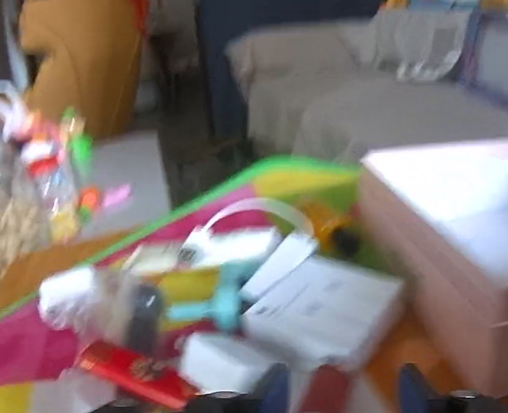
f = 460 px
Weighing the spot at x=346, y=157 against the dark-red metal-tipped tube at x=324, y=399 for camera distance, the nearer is the dark-red metal-tipped tube at x=324, y=399.
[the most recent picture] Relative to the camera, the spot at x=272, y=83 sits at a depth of 1.79 m.
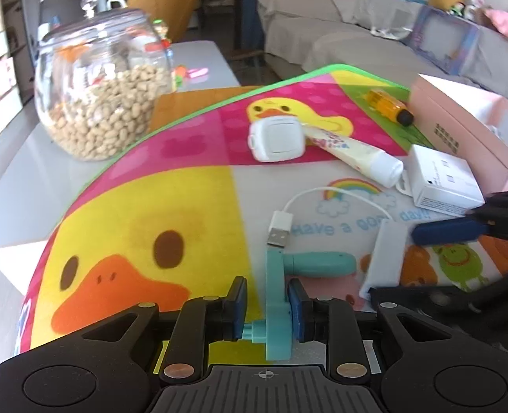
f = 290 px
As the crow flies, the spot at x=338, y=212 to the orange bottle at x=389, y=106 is 0.21 m.
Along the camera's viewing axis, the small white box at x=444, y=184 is 0.21 m out.
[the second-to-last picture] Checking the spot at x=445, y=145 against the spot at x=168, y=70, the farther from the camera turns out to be the spot at x=168, y=70.
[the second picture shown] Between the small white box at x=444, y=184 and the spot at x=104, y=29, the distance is 0.53 m.
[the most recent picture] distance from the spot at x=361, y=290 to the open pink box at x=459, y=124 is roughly 0.23 m
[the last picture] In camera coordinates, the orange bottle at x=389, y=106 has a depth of 0.34 m.
